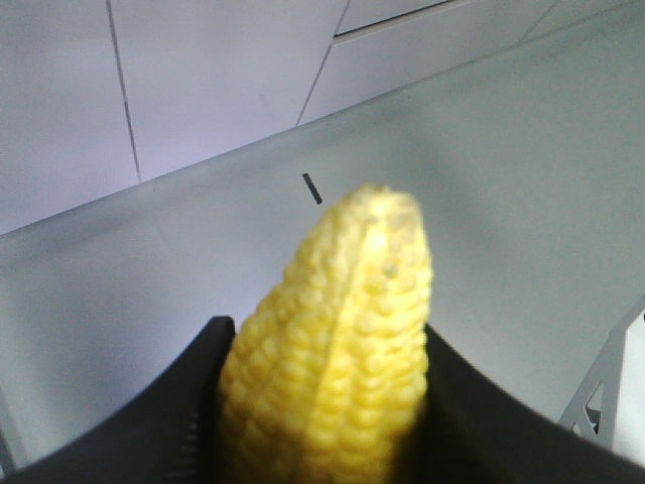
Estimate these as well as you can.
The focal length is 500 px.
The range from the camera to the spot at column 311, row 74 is 41 in.
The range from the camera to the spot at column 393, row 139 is 58 in.
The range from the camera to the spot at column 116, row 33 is 26 in.
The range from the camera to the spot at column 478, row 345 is 52 in.
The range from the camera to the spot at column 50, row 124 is 30 in.
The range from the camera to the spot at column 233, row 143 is 46 in.
